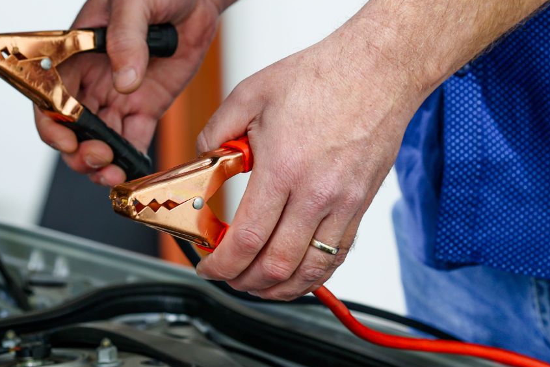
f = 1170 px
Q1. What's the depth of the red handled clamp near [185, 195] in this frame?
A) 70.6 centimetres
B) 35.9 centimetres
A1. A

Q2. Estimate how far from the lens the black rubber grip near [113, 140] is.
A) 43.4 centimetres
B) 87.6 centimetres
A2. B

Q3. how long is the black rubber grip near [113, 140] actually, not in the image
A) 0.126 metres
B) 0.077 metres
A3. B

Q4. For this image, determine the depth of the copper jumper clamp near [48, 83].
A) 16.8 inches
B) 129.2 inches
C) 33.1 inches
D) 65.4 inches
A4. C

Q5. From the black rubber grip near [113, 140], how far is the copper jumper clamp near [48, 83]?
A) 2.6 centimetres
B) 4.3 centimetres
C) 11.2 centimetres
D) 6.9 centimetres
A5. D

